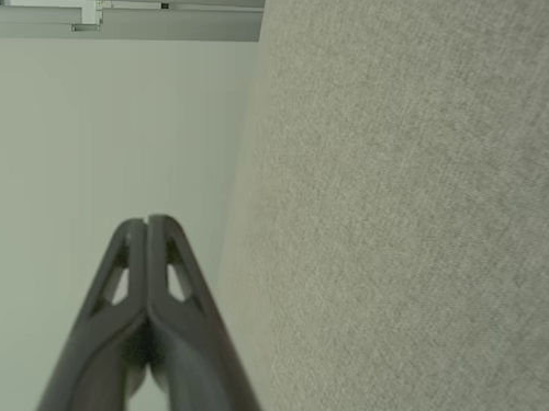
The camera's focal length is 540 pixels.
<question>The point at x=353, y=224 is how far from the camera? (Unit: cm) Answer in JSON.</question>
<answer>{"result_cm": 27.3}</answer>
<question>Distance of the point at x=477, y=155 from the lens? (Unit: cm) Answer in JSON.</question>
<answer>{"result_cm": 20.0}</answer>
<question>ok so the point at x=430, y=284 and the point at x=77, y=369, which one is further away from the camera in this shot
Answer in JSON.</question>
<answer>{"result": "point at x=430, y=284"}</answer>
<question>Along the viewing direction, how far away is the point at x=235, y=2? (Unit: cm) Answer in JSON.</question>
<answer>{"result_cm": 68.5}</answer>
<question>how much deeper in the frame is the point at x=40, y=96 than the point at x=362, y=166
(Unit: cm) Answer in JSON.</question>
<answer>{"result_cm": 39.8}</answer>
